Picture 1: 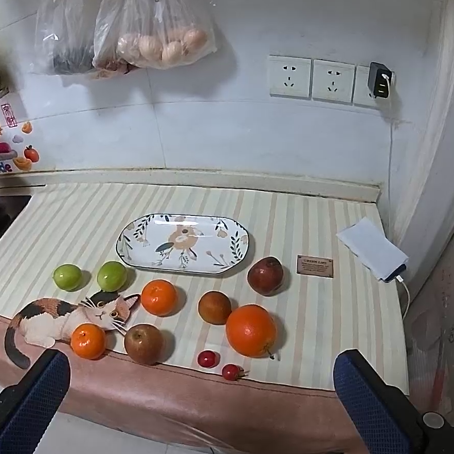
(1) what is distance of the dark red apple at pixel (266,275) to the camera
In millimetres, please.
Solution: 539
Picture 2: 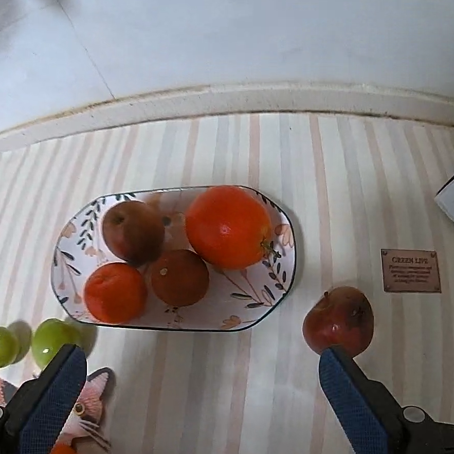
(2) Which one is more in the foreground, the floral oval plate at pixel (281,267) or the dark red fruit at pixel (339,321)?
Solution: dark red fruit
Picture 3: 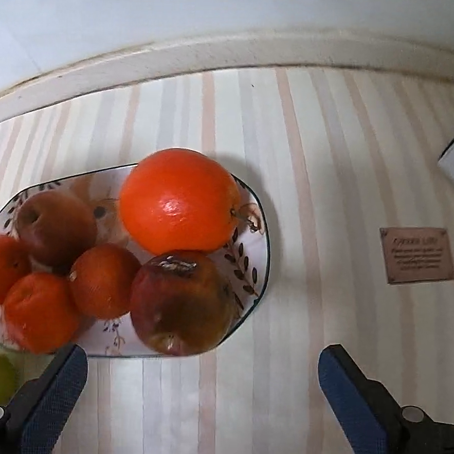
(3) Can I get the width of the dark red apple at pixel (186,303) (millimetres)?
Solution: 64
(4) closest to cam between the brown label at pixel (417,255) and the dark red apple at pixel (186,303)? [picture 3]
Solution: dark red apple
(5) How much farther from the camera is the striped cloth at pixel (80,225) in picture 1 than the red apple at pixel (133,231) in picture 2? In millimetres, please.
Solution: 459
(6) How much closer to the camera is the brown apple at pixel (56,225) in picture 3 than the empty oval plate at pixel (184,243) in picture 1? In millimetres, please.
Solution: 458
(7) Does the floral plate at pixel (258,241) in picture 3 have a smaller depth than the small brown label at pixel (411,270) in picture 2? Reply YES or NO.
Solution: YES
